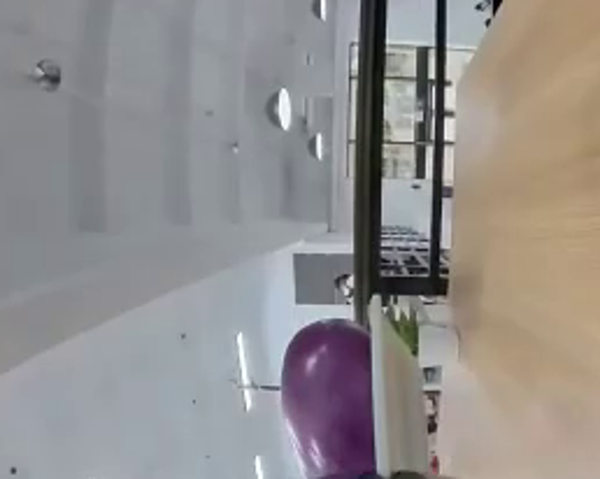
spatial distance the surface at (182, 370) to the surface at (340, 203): 4199 mm.
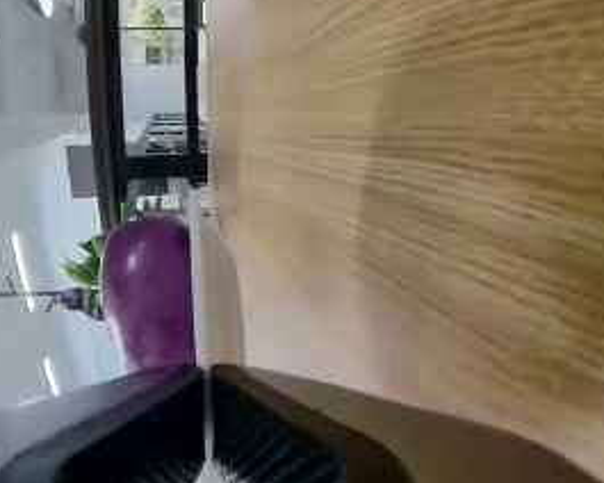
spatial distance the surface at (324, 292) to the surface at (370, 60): 139 mm.
